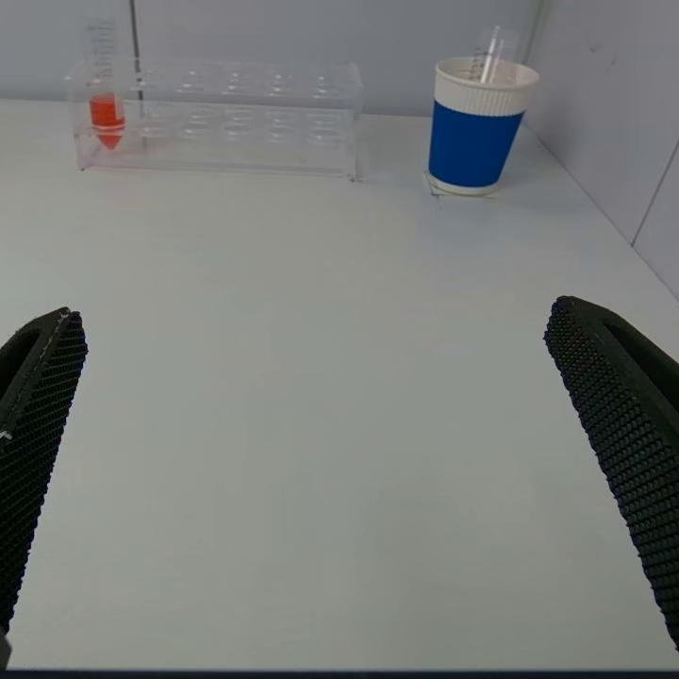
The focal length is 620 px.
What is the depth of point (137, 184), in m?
0.497
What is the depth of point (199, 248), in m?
0.422
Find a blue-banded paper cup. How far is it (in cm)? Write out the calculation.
Pixel: (479, 107)
Opposite edges: (475, 194), (486, 83)
Span in the image = √((486 − 475)² + (194 − 83)²) = 112 px
Physical span ≈ 8.9 cm
Depth = focal length × physical span ÷ span in the image = 620 × 8.9 ÷ 112 = 49.3 cm
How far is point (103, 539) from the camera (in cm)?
24.2
